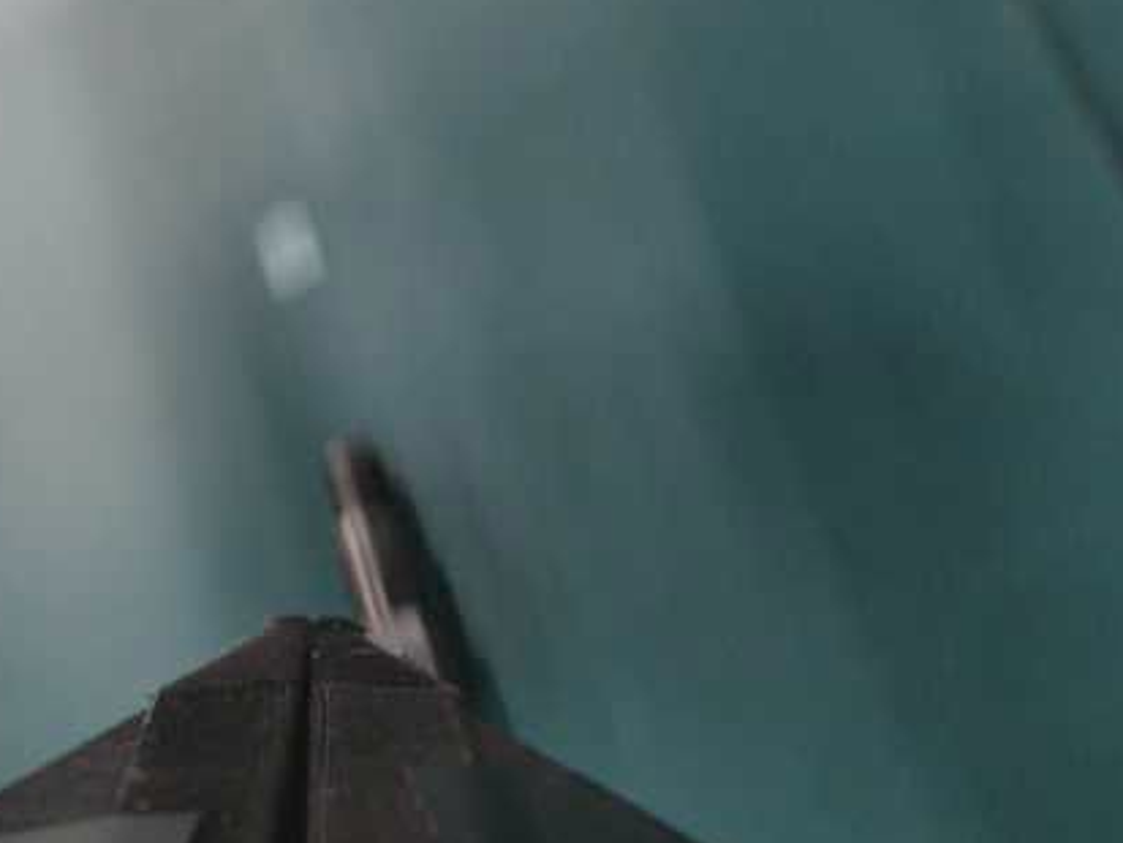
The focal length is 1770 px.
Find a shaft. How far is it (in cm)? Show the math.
Pixel: (379, 547)
Opposite edges: (355, 602), (440, 566)
Span in the image = sqrt((440 - 355)**2 + (602 - 566)**2) = 92 px
Actual span ~ 1.7 cm
Depth = focal length * actual span / span in the image = 1770 * 1.7 / 92 = 32.7 cm
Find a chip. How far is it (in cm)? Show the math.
Pixel: (289, 246)
Opposite edges: (256, 261), (320, 238)
Span in the image = sqrt((320 - 256)**2 + (261 - 238)**2) = 68 px
Actual span ~ 1.4 cm
Depth = focal length * actual span / span in the image = 1770 * 1.4 / 68 = 36.4 cm
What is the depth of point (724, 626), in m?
0.310
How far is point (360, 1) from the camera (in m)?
0.365
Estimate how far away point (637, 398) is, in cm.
32.7
